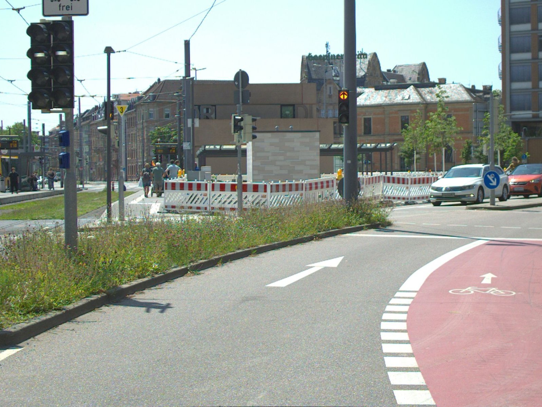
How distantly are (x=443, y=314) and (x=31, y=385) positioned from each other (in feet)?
18.0

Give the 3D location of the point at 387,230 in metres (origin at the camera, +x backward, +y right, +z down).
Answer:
(-26.73, 2.68, 0.62)

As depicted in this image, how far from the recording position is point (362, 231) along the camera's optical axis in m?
25.7

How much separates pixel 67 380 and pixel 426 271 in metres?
9.49

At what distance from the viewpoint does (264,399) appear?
7889mm

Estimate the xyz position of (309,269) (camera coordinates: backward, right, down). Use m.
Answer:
(-17.33, 0.58, 0.98)

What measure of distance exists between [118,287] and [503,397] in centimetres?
662

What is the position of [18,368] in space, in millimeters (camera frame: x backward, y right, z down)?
(-9587, -2081, 1353)

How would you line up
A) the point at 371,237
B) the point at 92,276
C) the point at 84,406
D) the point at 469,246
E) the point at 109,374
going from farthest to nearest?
the point at 371,237 > the point at 469,246 > the point at 92,276 > the point at 109,374 > the point at 84,406

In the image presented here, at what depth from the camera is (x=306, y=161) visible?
152 ft

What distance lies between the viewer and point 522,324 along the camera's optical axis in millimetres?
11641

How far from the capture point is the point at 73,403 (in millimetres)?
7638

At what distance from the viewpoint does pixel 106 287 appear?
41.8 feet

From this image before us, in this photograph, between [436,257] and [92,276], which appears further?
[436,257]

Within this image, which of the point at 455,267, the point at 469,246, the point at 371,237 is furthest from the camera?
the point at 371,237

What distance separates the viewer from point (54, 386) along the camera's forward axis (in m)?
8.21

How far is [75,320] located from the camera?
11.2m

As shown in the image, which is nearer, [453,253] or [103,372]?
[103,372]

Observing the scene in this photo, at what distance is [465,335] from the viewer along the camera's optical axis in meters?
10.9

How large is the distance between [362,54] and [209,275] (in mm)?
12730

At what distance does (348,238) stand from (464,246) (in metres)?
2.74

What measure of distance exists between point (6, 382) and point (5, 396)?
0.43 meters

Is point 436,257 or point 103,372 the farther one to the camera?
point 436,257
